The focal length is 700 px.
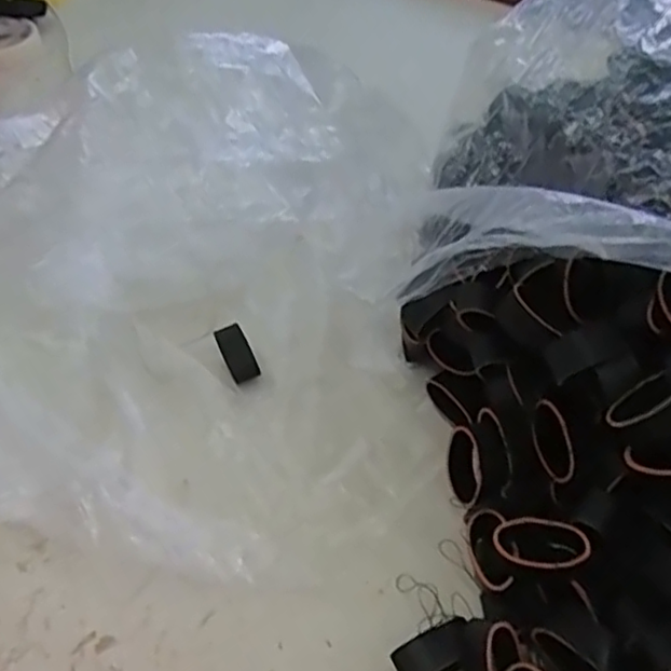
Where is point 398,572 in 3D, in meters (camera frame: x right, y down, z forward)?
(0.033, 0.122, 0.360)

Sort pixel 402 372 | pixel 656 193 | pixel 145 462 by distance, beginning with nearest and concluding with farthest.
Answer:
pixel 656 193 < pixel 145 462 < pixel 402 372

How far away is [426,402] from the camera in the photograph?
0.432 meters

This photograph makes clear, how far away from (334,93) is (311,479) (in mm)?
247

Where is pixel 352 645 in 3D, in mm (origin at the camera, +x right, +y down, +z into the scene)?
(8, 150, 337)

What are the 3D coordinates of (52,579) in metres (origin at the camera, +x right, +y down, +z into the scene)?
(-0.149, 0.128, 0.367)

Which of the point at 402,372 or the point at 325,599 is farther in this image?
the point at 402,372

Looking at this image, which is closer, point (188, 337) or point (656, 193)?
point (656, 193)

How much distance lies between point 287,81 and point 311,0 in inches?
23.52

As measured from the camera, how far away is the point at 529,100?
393mm

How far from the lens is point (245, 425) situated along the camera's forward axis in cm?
40.8

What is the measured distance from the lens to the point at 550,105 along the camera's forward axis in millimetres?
374

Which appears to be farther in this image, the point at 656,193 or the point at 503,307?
the point at 503,307

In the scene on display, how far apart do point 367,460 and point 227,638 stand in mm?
120

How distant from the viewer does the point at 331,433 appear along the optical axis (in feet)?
1.343

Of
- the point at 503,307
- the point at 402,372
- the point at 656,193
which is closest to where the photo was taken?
the point at 656,193

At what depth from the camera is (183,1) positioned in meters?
0.882

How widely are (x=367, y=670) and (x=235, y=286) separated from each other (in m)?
0.268

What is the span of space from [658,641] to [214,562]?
8.27 inches

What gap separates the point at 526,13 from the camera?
45.8 cm

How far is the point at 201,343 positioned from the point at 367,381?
0.395ft

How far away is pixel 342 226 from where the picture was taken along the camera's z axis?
1.639 feet

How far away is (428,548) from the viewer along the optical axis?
36.8 centimetres
